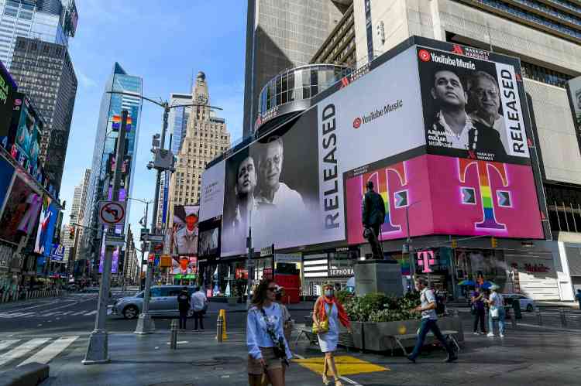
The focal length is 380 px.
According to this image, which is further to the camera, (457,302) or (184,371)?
(457,302)

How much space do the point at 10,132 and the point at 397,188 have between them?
53.6 m

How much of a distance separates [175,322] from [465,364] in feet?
28.1

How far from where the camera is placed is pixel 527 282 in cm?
4403

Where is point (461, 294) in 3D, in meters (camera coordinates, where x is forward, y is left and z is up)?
(41.81, -18.93, -11.24)

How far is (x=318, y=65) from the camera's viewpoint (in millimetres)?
62500

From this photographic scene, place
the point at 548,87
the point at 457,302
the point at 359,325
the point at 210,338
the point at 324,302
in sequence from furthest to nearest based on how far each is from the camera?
the point at 548,87, the point at 457,302, the point at 210,338, the point at 359,325, the point at 324,302

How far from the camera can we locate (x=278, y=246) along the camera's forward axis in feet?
196

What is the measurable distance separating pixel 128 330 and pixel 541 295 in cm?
4677

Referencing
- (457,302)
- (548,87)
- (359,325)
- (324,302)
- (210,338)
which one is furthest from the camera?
(548,87)

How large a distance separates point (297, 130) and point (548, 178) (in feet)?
122

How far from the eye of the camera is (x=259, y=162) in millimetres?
68750

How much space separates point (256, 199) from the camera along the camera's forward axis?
68.2 metres

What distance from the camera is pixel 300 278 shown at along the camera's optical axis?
57.2m

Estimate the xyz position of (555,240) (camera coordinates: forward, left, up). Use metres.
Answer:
(48.78, -34.20, -6.21)

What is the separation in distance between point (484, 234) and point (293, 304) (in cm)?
2164

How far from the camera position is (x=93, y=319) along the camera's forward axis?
2383 centimetres

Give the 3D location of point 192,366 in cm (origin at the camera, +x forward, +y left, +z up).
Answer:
(948, 246, -436)

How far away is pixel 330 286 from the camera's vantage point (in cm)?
819

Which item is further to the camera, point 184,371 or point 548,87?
point 548,87

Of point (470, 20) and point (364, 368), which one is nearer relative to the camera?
point (364, 368)

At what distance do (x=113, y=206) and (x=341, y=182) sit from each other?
134 feet

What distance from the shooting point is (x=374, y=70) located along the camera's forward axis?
48219mm
